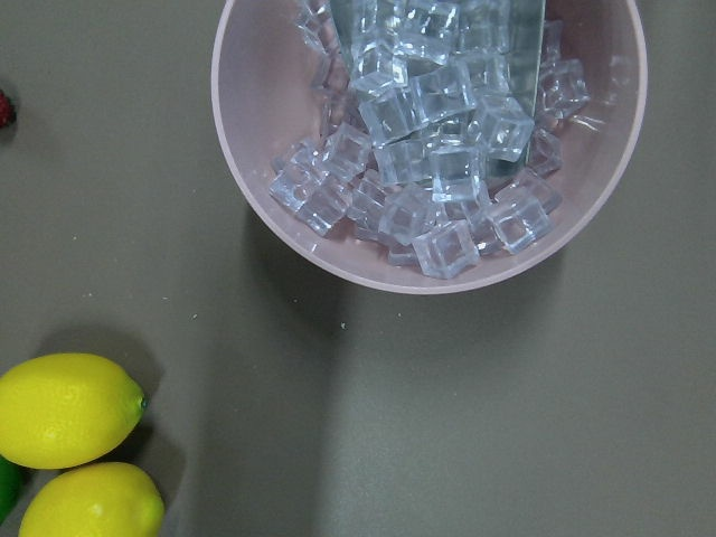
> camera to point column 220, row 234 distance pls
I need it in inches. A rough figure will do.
14 inches
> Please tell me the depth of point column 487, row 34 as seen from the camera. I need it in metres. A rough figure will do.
0.25 metres
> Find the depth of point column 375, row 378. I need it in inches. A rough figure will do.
13 inches
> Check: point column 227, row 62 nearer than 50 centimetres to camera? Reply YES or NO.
YES
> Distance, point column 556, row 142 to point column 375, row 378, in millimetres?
181 millimetres
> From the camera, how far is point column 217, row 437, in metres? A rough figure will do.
0.35 metres
